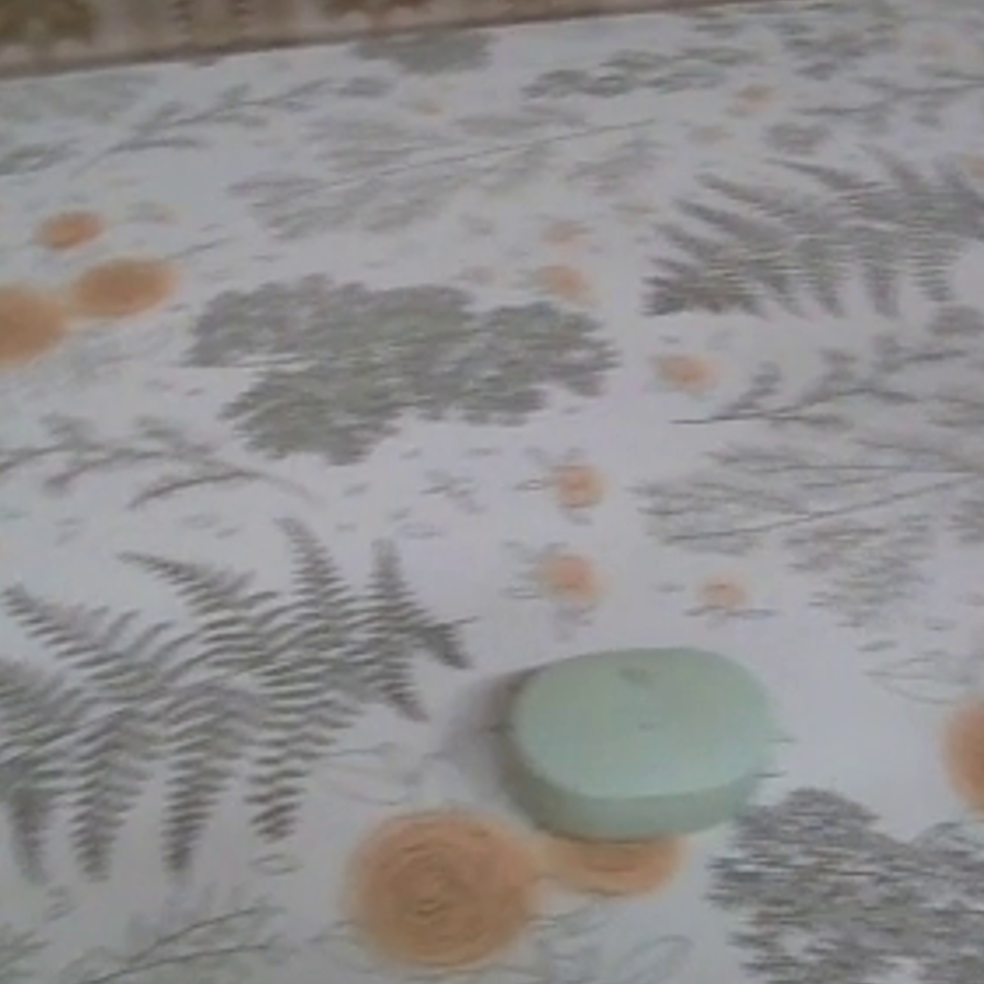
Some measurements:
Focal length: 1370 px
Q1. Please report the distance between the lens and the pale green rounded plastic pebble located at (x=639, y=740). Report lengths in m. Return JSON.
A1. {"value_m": 0.301}

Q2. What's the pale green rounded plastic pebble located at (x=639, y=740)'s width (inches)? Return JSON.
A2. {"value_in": 1.7}

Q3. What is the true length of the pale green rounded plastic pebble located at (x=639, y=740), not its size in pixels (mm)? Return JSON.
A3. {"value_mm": 61}

